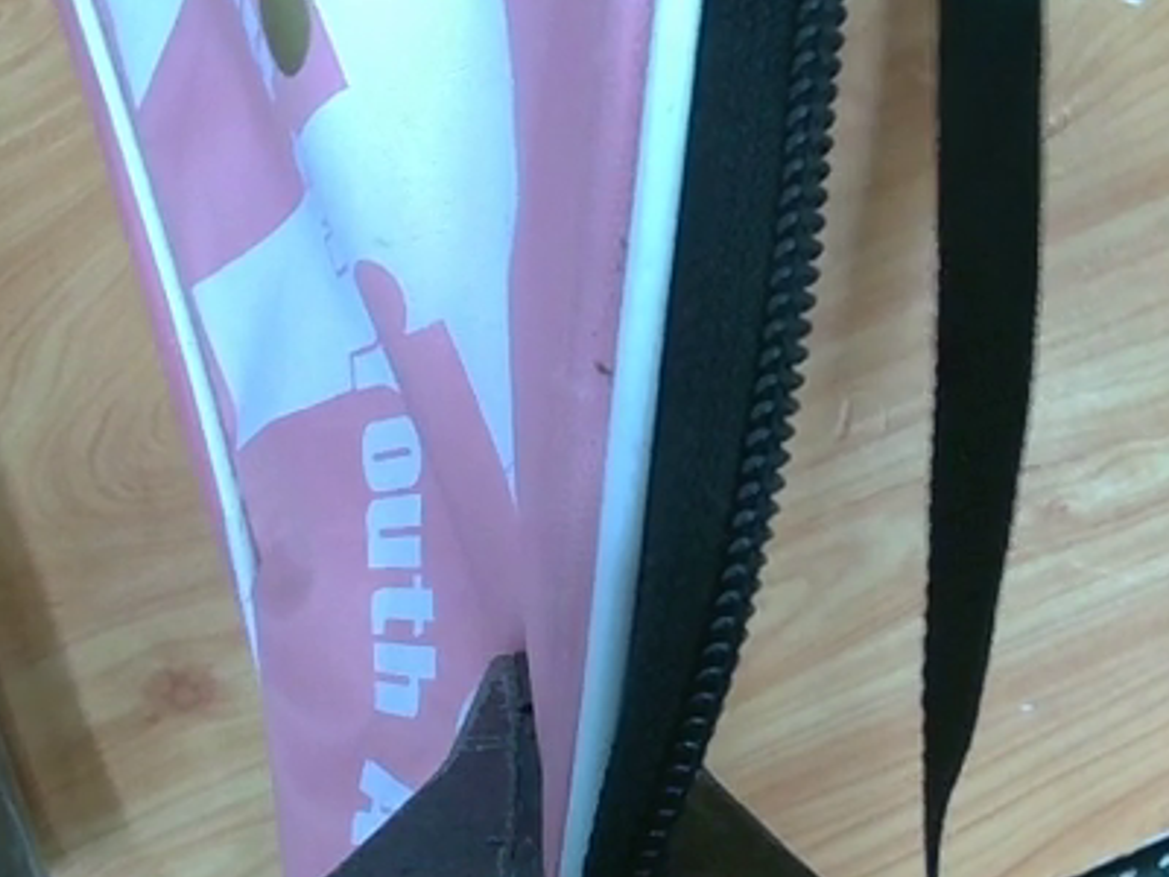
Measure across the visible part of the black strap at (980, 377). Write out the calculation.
True size ≈ 1.9 cm
Endpoints: (936, 377), (1029, 379)
Apparent size = √((1029 - 936)² + (379 - 377)²) = 93 px
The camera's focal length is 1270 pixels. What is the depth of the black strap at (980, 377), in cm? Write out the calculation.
Distance from the camera = focal length · true size / apparent size = 1270 · 1.9 / 93 = 25.9 cm
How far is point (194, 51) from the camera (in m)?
0.228
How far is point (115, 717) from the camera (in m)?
0.269
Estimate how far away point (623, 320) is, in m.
0.083
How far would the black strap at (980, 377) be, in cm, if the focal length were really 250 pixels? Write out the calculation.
Distance from the camera = focal length · true size / apparent size = 250 · 1.9 / 93 = 5.1 cm
